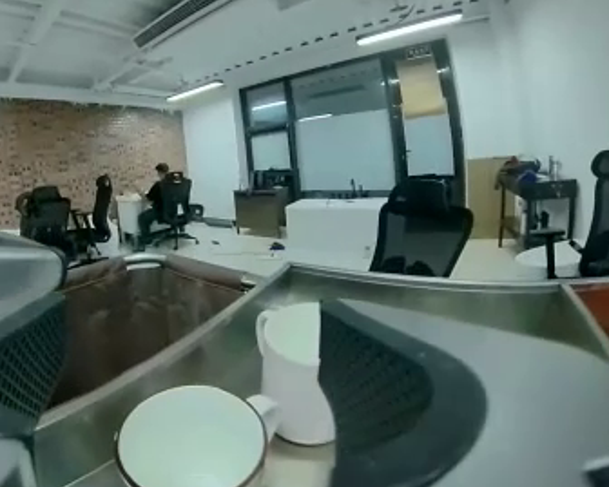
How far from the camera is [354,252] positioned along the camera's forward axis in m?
3.46

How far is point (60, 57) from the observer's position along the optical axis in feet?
5.95

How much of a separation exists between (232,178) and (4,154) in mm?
3562

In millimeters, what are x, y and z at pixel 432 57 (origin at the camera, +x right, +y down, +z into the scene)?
(1866, -2226, 3195)

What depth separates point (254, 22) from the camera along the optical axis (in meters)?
2.08

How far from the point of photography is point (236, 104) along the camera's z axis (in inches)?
156.72

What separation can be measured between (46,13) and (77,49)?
1076 mm

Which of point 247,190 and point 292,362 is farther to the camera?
point 247,190

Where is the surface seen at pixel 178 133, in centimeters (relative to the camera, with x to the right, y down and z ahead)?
(-226.3, -203.3, 442.1)

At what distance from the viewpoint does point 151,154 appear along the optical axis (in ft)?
13.16

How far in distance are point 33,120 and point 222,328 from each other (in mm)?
4211

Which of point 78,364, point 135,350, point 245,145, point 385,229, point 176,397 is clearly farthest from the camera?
point 245,145

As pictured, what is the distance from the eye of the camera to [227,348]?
0.27 meters

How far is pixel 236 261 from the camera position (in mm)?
3286

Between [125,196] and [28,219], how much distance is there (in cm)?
248.3

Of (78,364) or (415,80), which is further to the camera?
(415,80)

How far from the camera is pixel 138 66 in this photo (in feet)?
7.85

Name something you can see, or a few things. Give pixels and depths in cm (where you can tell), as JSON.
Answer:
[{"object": "mug", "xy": [296, 375], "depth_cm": 20.1}, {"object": "cup", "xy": [193, 466]}]
